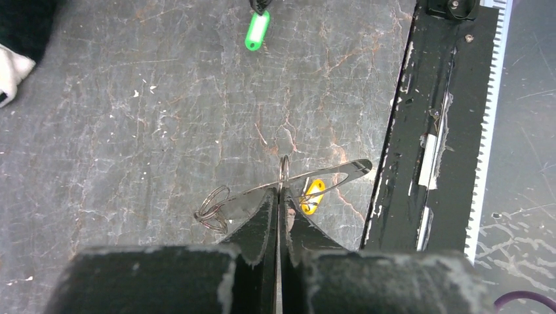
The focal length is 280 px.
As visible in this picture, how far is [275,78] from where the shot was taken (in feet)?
1.31

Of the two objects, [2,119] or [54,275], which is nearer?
[54,275]

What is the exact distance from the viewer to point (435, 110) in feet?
1.23

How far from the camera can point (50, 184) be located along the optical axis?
14.72 inches

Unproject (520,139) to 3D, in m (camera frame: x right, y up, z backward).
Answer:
(0.306, 0.024, -0.360)

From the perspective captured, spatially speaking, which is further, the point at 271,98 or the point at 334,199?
the point at 271,98

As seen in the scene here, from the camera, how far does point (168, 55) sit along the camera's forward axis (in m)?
0.41

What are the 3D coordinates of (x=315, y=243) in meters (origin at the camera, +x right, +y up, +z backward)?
(0.009, -0.024, -0.078)

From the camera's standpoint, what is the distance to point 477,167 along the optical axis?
354mm

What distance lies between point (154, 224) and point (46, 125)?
0.714ft

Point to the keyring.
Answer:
(316, 191)

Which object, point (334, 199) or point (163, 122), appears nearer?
point (334, 199)

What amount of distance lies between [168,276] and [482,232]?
0.40 m

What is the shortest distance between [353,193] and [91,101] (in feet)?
1.26

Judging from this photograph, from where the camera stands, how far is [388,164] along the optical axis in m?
0.36

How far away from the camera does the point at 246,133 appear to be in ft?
1.25

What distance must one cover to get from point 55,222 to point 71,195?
0.04 meters

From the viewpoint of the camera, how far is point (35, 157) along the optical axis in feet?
1.26
